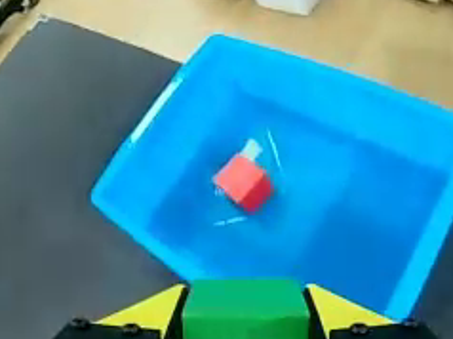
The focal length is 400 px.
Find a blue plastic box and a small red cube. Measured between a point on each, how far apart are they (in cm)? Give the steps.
Blue plastic box: pixel (368, 162), depth ≈ 30.4 cm
Small red cube: pixel (244, 181), depth ≈ 29.2 cm
Gap in the image plane ≈ 9.5 cm
Depth gap = 30.4 − 29.2 = 1.2 cm
Total distance = √(gap in the image plane² + depth gap²) = √(9.5² + 1.2²) = 9.6 cm
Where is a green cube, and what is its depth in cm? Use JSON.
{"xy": [244, 324], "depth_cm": 9.5}
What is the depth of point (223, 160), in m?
0.34
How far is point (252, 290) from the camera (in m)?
0.11
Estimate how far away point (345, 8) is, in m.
1.38
